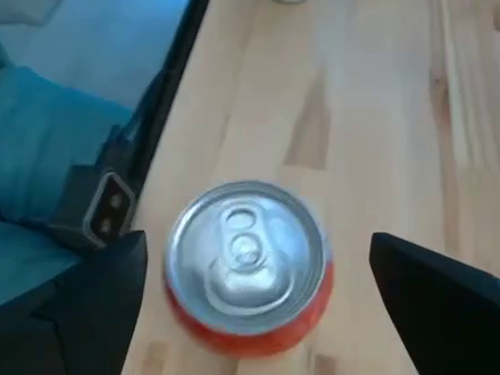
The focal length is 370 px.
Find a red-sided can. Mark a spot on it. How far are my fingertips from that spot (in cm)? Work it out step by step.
Where the fingertips would meet: at (268, 247), depth ≈ 10.9 cm
Red-sided can: at (250, 269), depth ≈ 12.5 cm
Ahead = object depth - fingertip depth = 12.5 - 10.9 = 1.6 cm
Right of the fingertips ≈ -0.4 cm
Down from the fingertips ≈ 1.0 cm
Total distance = sqrt(ahead^2 + right^2 + down^2) = sqrt(1.6^2 + (-0.4)^2 + 1.0^2) = 1.9 cm
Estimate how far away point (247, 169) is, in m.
0.283
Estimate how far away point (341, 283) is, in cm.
23.9
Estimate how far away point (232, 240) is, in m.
0.129
